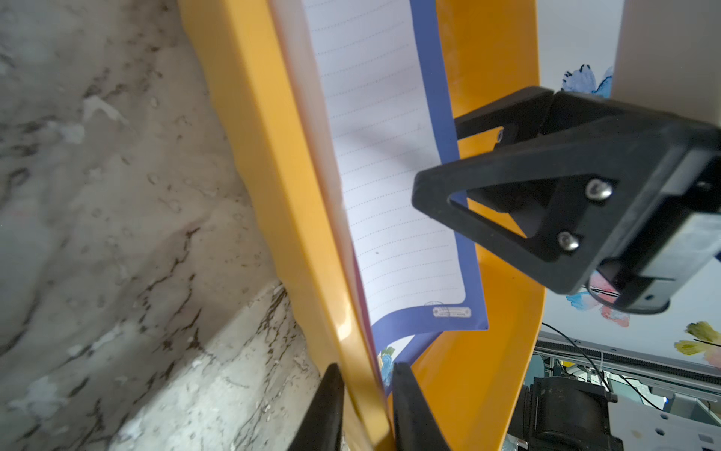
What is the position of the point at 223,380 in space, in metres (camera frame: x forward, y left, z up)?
(0.106, 0.059, -0.059)

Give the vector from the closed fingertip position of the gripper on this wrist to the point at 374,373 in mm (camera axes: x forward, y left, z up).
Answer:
(-21, -3, 11)

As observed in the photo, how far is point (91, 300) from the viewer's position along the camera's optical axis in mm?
76

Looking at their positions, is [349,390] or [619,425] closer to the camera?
[349,390]

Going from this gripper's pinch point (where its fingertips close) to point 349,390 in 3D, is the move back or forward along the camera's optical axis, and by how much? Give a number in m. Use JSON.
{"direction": "back", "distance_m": 0.022}

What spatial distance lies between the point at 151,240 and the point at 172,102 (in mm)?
47

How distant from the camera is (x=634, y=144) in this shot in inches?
2.80

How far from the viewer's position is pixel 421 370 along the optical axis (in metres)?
0.21

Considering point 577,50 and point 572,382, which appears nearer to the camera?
point 572,382

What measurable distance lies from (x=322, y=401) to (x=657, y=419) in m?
0.45

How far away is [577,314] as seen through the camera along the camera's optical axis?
56.4 centimetres

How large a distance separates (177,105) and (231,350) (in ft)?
0.31

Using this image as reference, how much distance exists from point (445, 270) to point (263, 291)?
0.10 metres

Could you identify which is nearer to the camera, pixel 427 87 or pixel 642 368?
pixel 427 87

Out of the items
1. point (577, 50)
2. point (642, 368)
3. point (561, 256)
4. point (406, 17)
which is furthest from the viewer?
point (642, 368)

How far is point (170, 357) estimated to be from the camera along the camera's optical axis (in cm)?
9.1

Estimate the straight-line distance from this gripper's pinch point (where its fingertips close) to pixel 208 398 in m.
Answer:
0.06

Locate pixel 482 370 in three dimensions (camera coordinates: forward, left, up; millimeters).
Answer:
(206, -97, -107)

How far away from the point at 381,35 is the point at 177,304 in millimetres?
144

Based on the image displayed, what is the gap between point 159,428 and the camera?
0.09 m

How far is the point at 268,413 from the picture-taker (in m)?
0.12

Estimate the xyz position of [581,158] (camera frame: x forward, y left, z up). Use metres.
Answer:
(0.079, -0.069, 0.021)

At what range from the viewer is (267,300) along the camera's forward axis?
0.398 feet

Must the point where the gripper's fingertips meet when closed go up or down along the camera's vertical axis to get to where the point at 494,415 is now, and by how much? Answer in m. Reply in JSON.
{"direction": "down", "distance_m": 0.072}

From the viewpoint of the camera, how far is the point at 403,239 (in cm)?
15.2

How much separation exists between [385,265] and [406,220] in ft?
0.10

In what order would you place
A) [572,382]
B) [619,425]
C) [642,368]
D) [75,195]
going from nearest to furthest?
[75,195] → [619,425] → [572,382] → [642,368]
